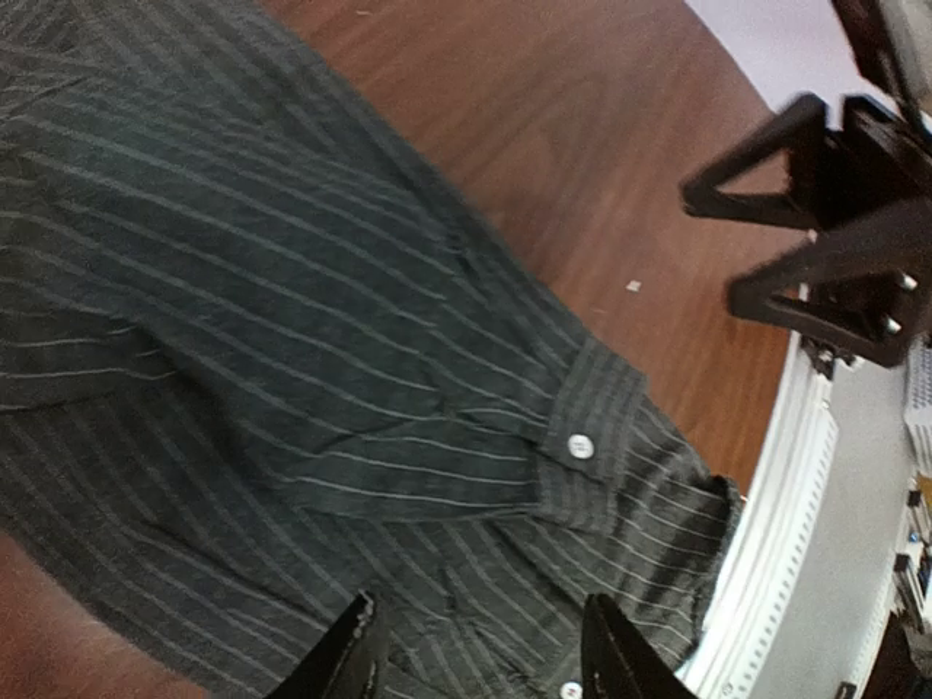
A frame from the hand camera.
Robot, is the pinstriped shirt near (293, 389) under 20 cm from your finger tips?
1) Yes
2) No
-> 1) Yes
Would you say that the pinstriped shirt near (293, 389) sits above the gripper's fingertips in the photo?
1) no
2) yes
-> 2) yes
